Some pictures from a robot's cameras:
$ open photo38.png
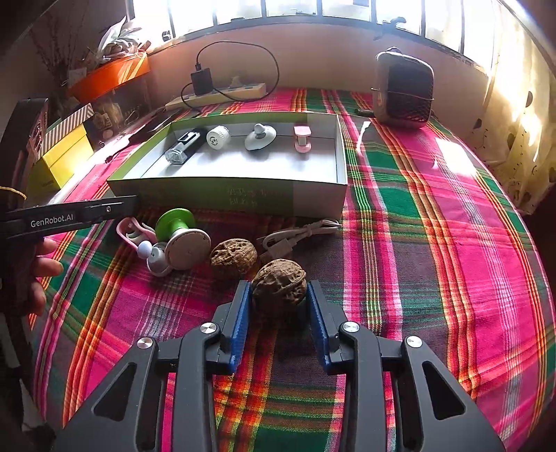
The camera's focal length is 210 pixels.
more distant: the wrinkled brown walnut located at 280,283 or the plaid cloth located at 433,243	The plaid cloth
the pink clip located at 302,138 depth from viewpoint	21.4cm
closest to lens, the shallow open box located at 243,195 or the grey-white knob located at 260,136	The shallow open box
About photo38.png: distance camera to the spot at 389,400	8.0cm
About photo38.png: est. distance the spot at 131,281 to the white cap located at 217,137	18.8cm
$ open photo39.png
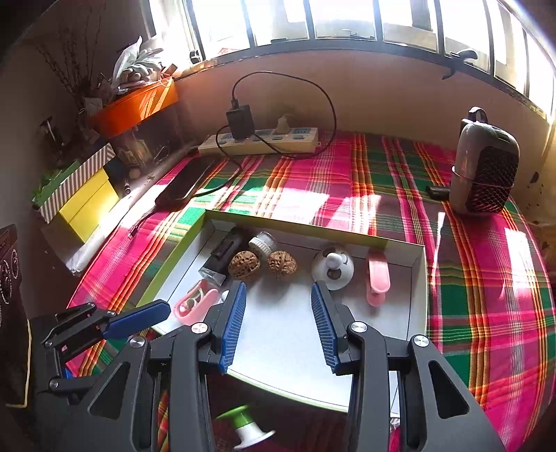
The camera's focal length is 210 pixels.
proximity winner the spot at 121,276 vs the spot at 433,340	The spot at 433,340
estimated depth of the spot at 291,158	36.8cm
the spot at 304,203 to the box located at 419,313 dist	19.1cm
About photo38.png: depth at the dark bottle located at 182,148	23.0cm
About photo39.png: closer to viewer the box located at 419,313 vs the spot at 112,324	The spot at 112,324
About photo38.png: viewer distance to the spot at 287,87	48.2cm
